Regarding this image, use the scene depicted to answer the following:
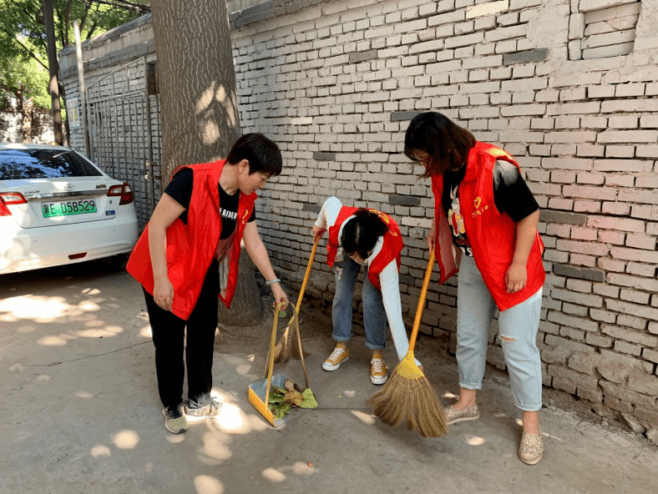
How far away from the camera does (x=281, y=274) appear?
17.5ft

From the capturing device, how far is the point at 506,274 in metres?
2.57

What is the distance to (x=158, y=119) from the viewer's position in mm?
6906

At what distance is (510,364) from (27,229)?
4.51 m

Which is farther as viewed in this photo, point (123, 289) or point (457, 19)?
point (123, 289)

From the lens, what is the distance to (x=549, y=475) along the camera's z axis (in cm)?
255

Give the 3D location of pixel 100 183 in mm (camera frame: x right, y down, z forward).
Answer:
(-2496, -689, 5402)

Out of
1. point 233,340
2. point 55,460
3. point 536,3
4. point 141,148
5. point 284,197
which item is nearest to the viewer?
point 55,460

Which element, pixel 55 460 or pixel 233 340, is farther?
pixel 233 340

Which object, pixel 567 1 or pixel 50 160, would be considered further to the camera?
pixel 50 160

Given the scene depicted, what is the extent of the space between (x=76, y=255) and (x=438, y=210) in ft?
13.2

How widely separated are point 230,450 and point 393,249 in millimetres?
1589

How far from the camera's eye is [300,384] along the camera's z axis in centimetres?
347

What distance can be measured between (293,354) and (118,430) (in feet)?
4.69

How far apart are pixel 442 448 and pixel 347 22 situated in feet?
11.4

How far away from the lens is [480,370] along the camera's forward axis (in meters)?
3.00

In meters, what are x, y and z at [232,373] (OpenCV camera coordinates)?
(-0.71, 0.93, 3.64)

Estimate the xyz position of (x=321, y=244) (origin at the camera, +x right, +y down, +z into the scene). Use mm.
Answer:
(-68, -20, 4758)

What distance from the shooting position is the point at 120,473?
8.31ft

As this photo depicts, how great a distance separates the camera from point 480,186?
8.00 ft

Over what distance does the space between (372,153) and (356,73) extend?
71 cm

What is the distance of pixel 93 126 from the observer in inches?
340

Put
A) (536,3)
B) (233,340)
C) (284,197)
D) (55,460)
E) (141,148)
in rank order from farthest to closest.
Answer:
(141,148) > (284,197) > (233,340) > (536,3) > (55,460)
